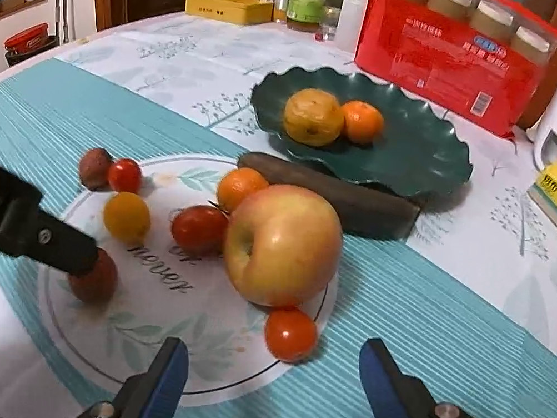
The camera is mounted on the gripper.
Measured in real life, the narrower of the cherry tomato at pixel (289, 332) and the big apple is the cherry tomato.
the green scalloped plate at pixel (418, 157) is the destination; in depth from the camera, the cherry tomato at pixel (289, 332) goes farther
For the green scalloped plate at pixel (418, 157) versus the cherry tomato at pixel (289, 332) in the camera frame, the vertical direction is up.
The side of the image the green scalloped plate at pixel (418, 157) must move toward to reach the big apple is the left.
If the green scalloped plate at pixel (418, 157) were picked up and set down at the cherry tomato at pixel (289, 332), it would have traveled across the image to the left.
